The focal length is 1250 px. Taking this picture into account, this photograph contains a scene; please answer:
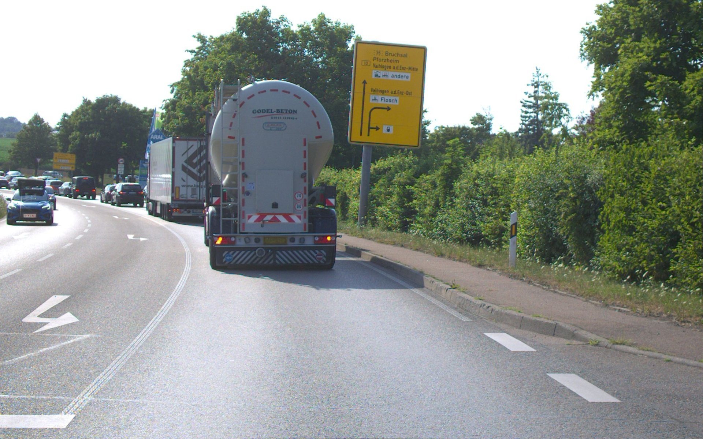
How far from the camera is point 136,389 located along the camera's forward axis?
32.7 feet

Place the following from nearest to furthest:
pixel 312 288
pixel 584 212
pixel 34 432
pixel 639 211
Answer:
pixel 34 432 → pixel 639 211 → pixel 312 288 → pixel 584 212

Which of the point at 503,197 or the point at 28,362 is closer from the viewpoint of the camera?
the point at 28,362

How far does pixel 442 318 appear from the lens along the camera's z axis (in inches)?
627

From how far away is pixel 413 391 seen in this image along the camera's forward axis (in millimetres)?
10007

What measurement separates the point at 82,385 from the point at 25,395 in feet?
1.89

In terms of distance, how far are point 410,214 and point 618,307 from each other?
22.8 meters

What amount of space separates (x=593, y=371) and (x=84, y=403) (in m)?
4.62

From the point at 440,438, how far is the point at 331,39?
69.1 m

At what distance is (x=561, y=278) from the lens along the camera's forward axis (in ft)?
65.2

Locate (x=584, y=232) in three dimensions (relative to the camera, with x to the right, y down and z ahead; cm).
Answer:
(410, 31, 2185)

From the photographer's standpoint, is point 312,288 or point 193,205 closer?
point 312,288

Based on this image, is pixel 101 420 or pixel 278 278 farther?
pixel 278 278

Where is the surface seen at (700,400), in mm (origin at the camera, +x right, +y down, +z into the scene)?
(2766, 1454, 9887)

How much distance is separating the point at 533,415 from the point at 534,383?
4.87 feet

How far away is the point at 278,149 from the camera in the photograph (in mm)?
24538

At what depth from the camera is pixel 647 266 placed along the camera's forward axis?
18211 millimetres

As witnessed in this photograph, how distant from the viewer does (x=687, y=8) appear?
70.8 ft

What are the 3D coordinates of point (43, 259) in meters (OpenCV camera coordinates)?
(-6.77, 0.98, 27.81)

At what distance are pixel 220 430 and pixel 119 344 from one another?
4.68 meters

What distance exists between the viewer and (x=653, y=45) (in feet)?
76.1

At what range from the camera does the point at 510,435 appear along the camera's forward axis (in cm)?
830

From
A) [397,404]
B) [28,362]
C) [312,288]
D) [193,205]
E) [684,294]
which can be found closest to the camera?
[397,404]
